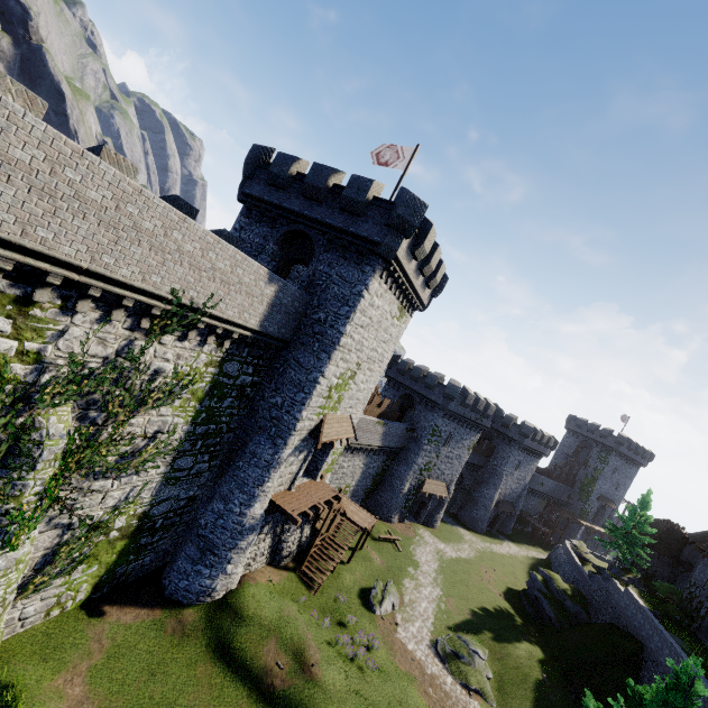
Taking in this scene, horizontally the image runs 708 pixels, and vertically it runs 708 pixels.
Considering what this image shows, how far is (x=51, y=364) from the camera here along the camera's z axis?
33.0 feet

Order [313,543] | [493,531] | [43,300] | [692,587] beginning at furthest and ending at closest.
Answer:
1. [493,531]
2. [692,587]
3. [313,543]
4. [43,300]

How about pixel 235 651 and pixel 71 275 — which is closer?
pixel 71 275

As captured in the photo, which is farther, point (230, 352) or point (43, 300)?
point (230, 352)

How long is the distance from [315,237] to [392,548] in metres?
30.0

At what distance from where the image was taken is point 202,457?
1788 cm

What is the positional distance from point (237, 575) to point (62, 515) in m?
9.51

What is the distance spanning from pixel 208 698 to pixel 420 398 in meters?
31.9

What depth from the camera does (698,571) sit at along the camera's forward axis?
31.6 metres

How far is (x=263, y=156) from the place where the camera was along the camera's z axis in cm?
2103

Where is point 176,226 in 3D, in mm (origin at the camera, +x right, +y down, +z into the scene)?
(-5369, -3880, 10877)

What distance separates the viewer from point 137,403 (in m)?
13.1

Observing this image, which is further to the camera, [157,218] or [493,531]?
[493,531]

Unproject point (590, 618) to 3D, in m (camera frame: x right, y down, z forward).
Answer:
(21.94, 24.51, 33.24)

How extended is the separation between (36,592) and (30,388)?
882cm

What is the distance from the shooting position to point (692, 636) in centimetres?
2770

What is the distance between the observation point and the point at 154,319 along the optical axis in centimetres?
1195

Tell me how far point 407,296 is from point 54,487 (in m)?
19.4

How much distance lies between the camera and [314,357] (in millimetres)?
18460

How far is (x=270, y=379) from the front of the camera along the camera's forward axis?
19132 millimetres

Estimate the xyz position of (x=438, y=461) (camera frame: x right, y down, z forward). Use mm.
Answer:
(10000, 12766, 42581)

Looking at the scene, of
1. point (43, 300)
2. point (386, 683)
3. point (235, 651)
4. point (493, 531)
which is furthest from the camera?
point (493, 531)

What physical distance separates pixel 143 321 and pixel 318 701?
17.9m
